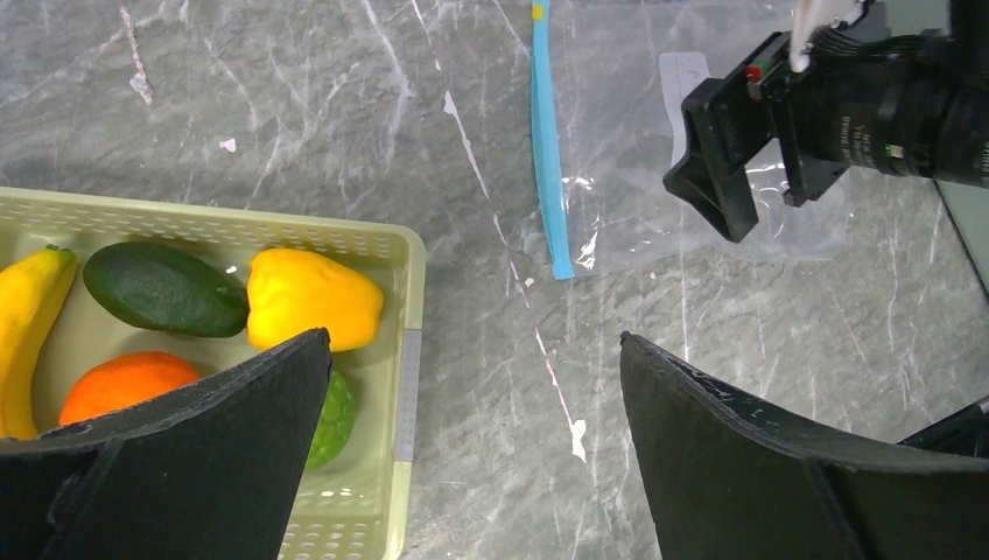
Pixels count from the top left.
if the hand moves 300 millimetres straight ahead, does it still fall short of the yellow pepper at (x=307, y=292) Nope.
How much do the fingers need to go left or right to get in line with the yellow banana? 274 millimetres to the left, more or less.
How far to the side of the end effector does the yellow pepper at (x=307, y=292) lie? Roughly 112 millimetres to the left.
Would the yellow banana remain out ahead of the end effector after it moves 80 millimetres forward? Yep.
